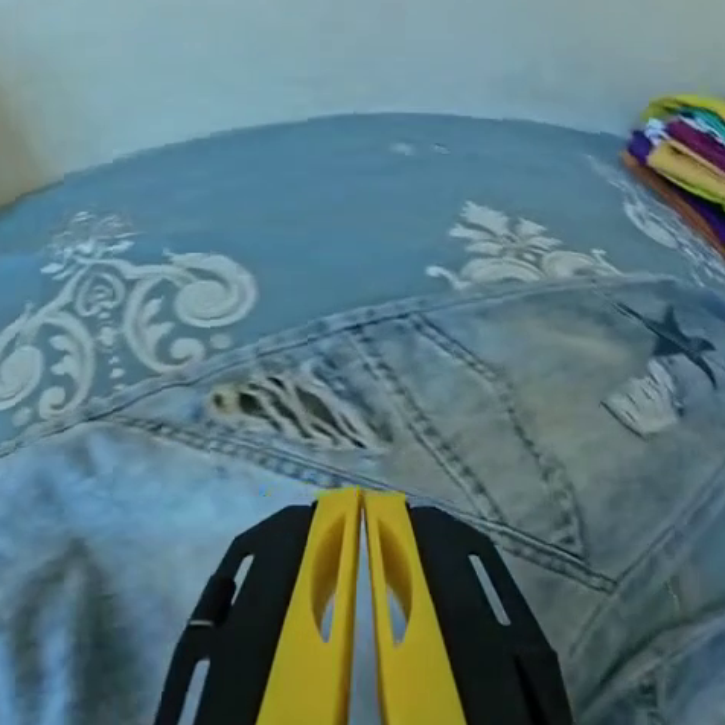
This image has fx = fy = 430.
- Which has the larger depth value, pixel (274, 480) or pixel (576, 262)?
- Pixel (576, 262)
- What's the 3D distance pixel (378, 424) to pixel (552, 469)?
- 14.1 centimetres
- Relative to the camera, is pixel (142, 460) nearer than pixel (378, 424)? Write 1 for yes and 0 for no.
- 1
